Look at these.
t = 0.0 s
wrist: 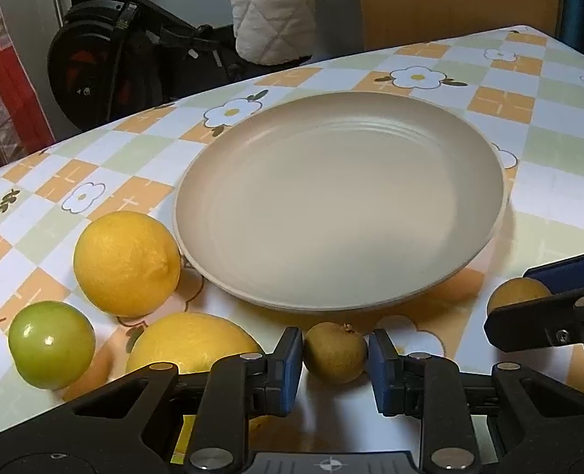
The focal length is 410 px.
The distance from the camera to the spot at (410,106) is 0.278 m.
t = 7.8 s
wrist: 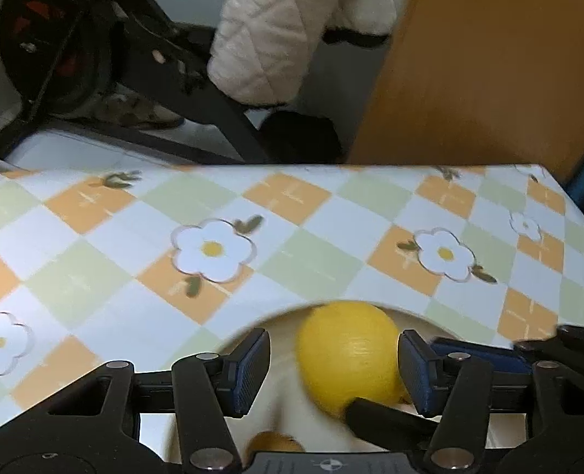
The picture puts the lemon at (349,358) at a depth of 0.174 m.
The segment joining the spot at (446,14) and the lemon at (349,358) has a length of 0.410 m.
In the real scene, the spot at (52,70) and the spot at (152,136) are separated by 0.363 m, point to point.
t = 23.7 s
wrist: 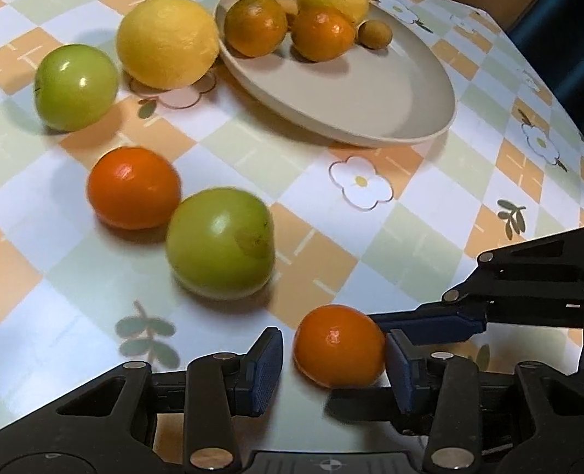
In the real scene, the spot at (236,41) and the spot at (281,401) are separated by 0.214 m, point to point.
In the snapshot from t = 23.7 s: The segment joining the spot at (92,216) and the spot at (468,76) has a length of 0.379 m.
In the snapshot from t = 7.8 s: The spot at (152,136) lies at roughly 1.126 m from the camera.
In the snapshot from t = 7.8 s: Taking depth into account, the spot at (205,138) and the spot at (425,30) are 0.858 m apart.
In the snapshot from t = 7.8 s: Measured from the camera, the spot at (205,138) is 1.172 m away.
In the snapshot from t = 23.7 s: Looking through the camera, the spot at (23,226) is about 0.164 m away.
